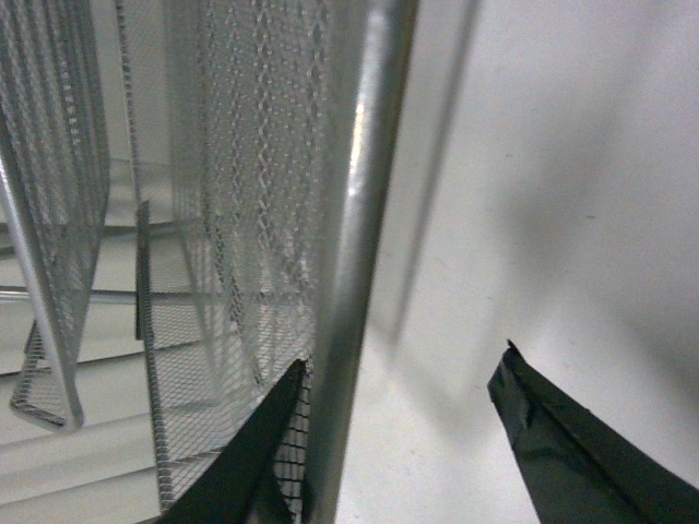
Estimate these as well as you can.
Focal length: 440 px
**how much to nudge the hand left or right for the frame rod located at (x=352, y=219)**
0.3 inches left

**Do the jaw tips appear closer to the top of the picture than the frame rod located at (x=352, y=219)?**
no

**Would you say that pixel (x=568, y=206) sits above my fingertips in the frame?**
yes

